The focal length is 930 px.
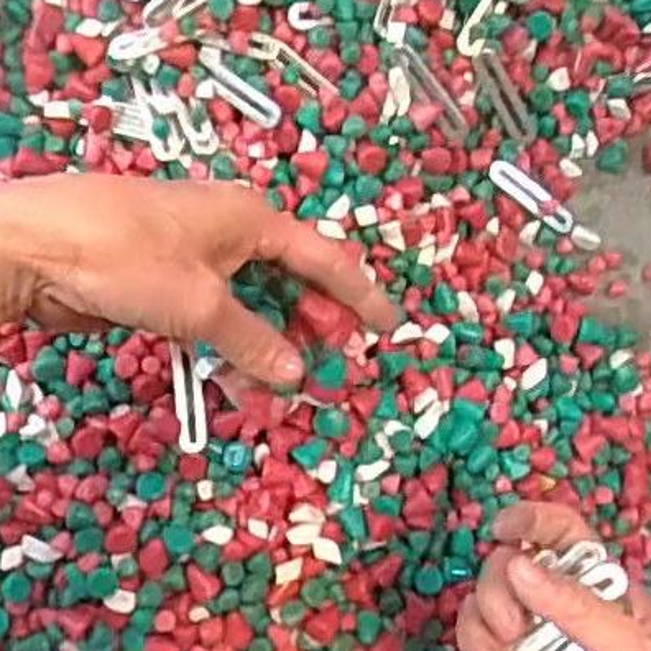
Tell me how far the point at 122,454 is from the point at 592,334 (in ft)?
0.837

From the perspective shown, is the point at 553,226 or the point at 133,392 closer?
the point at 133,392

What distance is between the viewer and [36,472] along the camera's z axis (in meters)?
0.431

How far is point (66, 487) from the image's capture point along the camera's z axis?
0.427m

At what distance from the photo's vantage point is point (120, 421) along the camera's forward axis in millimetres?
439

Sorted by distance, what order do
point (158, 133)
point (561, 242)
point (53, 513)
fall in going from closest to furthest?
point (53, 513) → point (158, 133) → point (561, 242)

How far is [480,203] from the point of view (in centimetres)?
49.1

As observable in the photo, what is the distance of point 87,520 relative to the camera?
0.425 metres

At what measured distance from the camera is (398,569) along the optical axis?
0.457 m

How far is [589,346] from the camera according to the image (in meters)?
0.507

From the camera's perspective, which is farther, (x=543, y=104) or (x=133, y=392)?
(x=543, y=104)

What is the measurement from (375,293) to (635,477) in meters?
0.221

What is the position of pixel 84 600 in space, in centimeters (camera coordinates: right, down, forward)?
(-11.1, 12.7, 42.9)

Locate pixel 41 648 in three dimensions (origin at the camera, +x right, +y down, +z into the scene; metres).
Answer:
(-0.133, 0.151, 0.434)

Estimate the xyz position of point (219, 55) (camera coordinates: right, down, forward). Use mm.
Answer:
(-52, -133, 463)

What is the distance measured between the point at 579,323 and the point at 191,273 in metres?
0.266

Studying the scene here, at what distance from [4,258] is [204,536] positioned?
19.4 centimetres

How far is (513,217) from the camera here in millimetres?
504

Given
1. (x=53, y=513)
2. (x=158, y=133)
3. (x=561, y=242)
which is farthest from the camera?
(x=561, y=242)

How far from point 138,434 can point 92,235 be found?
169 millimetres

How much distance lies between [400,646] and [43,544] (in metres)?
0.175

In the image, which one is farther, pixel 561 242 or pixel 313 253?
pixel 561 242

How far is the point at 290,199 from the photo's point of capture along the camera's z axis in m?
0.467
